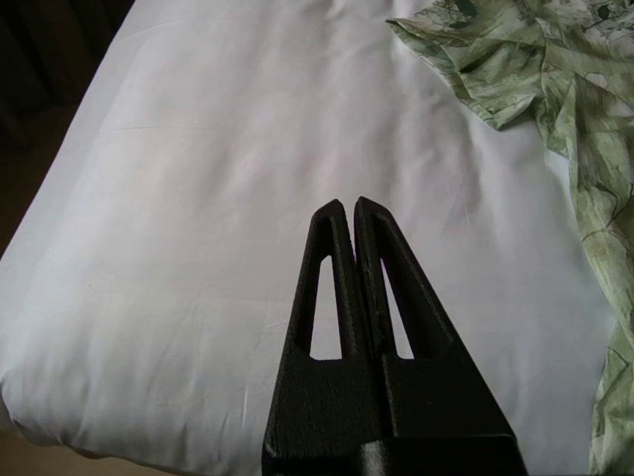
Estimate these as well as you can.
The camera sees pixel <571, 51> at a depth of 0.461 m.
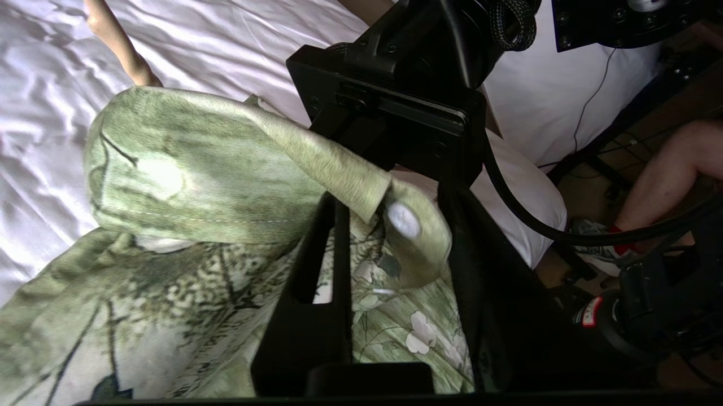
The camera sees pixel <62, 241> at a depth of 0.362 m.
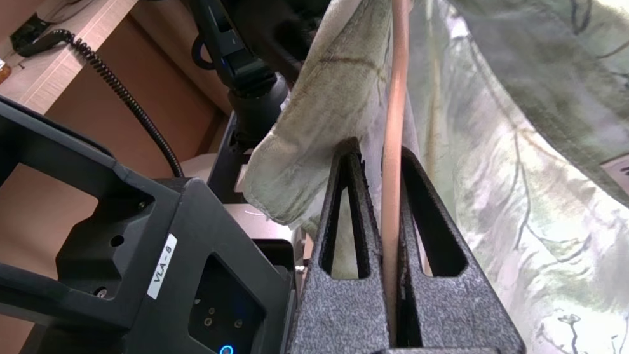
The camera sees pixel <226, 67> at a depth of 0.543 m.
